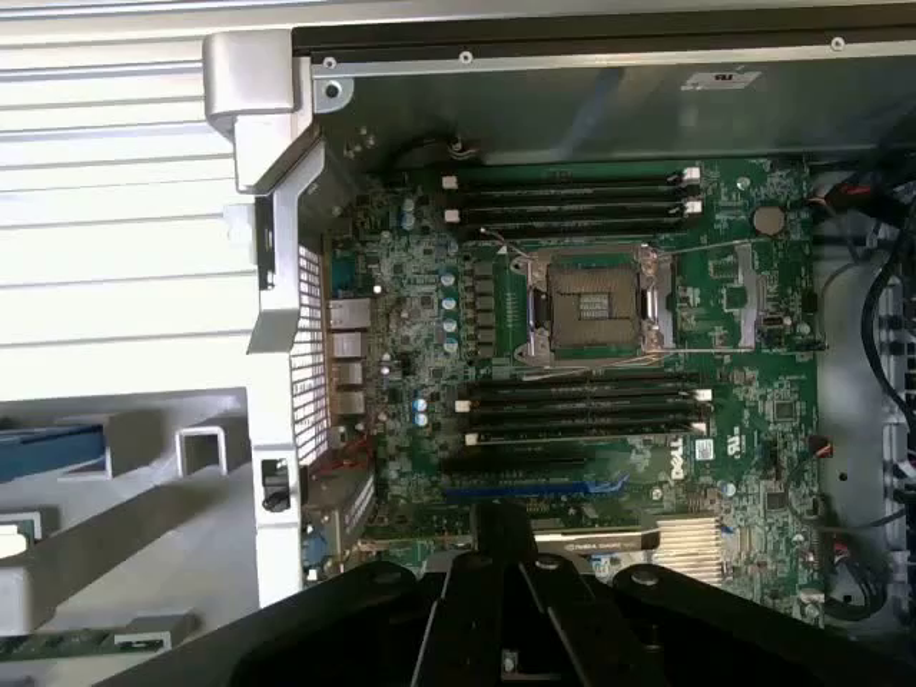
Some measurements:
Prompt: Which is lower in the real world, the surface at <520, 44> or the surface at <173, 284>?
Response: surface at <173, 284>

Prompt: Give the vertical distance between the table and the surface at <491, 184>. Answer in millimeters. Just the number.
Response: 18

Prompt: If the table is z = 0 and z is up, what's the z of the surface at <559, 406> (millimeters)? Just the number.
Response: 18

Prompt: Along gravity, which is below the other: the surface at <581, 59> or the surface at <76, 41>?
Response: surface at <76, 41>

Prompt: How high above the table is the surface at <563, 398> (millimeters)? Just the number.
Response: 17

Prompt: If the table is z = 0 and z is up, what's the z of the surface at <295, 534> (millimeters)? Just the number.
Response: 164

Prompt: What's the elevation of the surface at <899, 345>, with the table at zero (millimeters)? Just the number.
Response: 18

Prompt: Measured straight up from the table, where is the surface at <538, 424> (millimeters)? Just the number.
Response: 20

